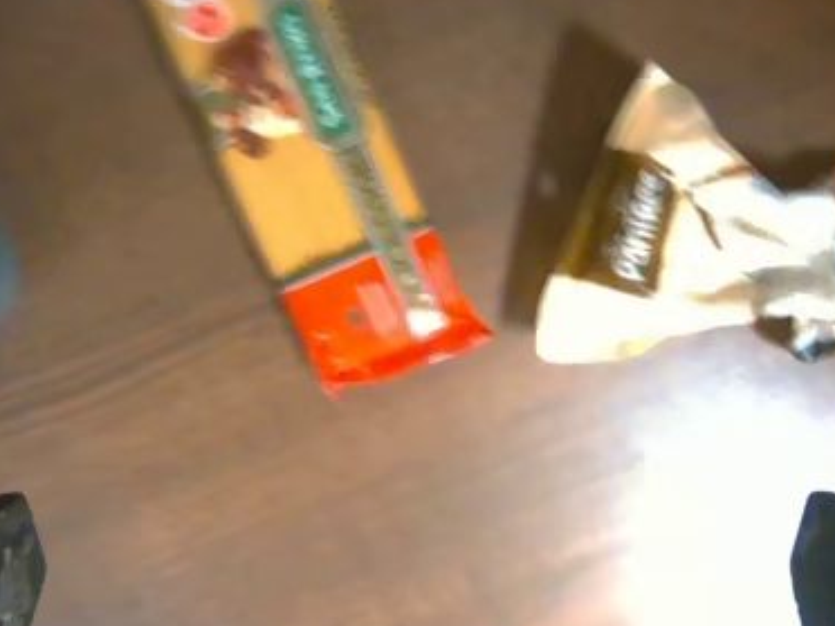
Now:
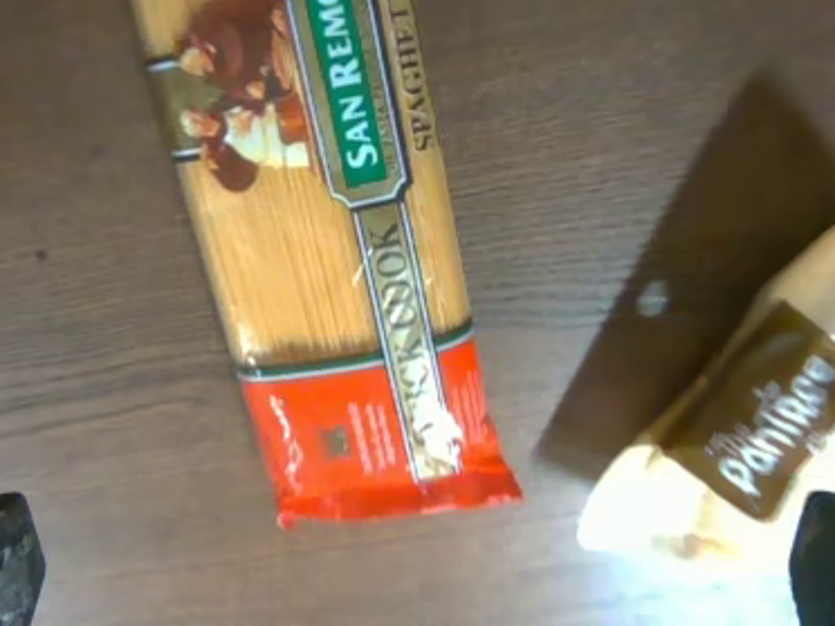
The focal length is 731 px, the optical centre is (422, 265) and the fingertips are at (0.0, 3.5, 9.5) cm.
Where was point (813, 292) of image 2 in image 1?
[632, 134]
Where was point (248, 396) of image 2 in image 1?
[287, 302]
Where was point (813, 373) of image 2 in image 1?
[649, 184]
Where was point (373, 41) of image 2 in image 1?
[328, 49]
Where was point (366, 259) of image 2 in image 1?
[351, 184]
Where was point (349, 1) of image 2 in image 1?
[308, 28]
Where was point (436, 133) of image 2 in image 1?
[377, 98]
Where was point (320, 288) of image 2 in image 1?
[324, 212]
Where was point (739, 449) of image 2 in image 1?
[621, 251]
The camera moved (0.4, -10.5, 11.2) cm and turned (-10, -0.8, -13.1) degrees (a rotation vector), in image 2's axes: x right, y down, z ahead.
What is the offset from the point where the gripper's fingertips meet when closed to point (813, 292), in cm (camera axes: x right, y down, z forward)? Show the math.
Match in image 1: (632, 134)
Lens distortion: small
With the camera's turn undone = (632, 134) rotated by (10, 0.8, 13.1) degrees = (693, 53)
Shift in y = 53 - 292 = -239 px
Pixels from centre = 53 - 265 = -212 px
Depth = (focal length * move down - pixels from centre * move ahead) / shift = (731 * (-10.5) - (-212) * 11.2) / (-239) = (-7675.5 - (-2374.4)) / (-239) = -5301.1 / (-239) = 22.2 cm
Right of the camera = (x - centre x) * depth / focal length = (813 - 422) * 22.2 / 731 = 11.9 cm
Down from the camera = (y - centre y) * depth / focal length = (292 - 265) * 22.2 / 731 = 0.8 cm
Offset = (right, down, depth) - fingertips = (11.9, 0.8, 22.2) - (0.0, 3.5, 9.5) = (11.9, -2.7, 12.7) cm
Between the fingers? no
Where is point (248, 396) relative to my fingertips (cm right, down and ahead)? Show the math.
Match in image 1: (287, 302)
Lens distortion: small
With the camera's turn undone = (287, 302) rotated by (10, 0.8, 13.1) degrees = (306, 144)
Shift in y = 144 - 396 = -252 px
Pixels from centre = 144 - 265 = -121 px
Depth = (focal length * move down - pixels from centre * move ahead) / shift = (731 * (-10.5) - (-121) * 11.2) / (-252) = (-7675.5 - (-1355.2)) / (-252) = -6320.3 / (-252) = 25.1 cm
Right of the camera = (x - centre x) * depth / focal length = (248 - 422) * 25.1 / 731 = -6.0 cm
Down from the camera = (y - centre y) * depth / focal length = (396 - 265) * 25.1 / 731 = 4.5 cm
Offset = (right, down, depth) - fingertips = (-6.0, 4.5, 25.1) - (0.0, 3.5, 9.5) = (-6.0, 1.0, 15.6) cm
Between the fingers? no
